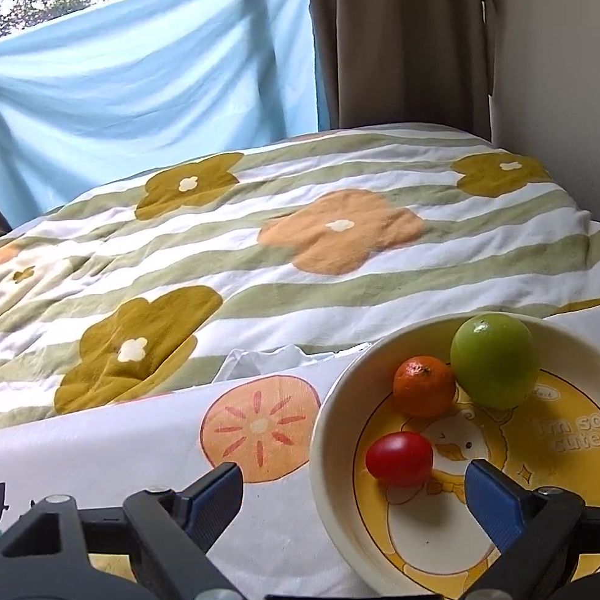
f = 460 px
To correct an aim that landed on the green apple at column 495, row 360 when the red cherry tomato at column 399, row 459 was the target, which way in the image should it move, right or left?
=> left
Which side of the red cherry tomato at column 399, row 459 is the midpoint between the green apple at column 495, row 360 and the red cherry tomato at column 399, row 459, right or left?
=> right
